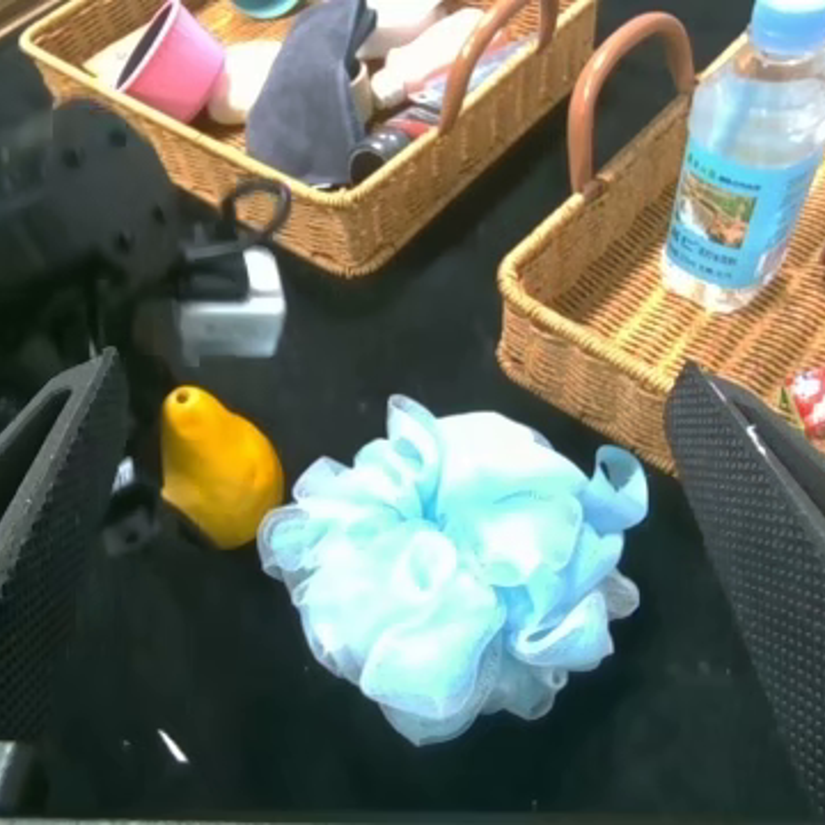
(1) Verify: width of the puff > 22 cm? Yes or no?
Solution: No
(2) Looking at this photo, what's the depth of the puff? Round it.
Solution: The puff sits about 28 cm away.
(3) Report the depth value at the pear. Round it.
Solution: Estimated at 37 cm.
